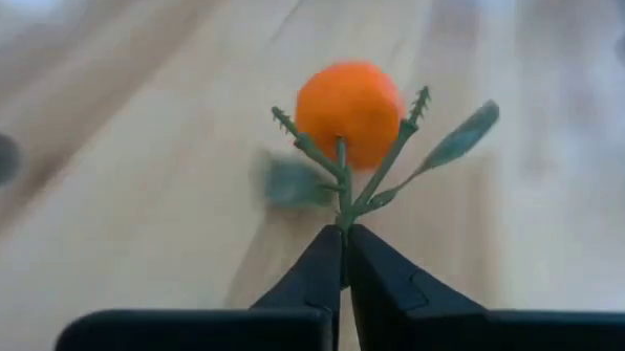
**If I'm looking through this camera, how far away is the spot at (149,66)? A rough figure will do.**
The camera is 0.19 meters from the spot at (149,66).

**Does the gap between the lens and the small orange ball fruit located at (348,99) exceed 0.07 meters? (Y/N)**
Y

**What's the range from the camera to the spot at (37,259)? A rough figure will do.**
Around 0.13 meters.

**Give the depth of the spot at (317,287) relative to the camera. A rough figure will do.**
Its depth is about 0.06 meters.

